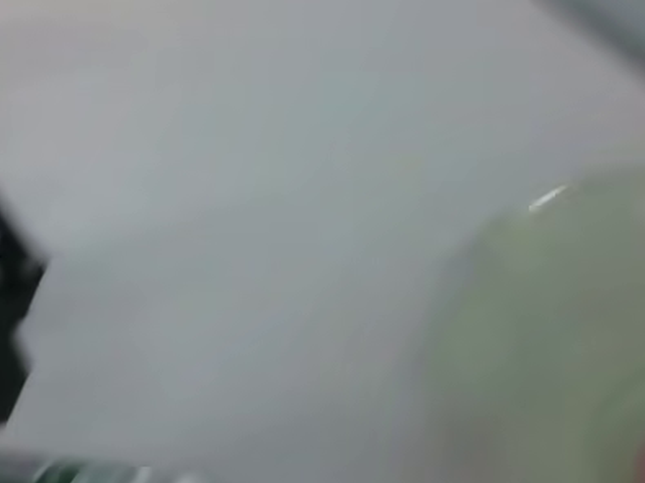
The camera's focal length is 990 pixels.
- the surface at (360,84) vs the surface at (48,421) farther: The surface at (360,84)
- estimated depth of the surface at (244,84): 0.560 metres
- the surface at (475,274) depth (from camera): 0.353 metres
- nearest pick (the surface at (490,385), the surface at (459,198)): The surface at (490,385)
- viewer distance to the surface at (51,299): 0.435 metres
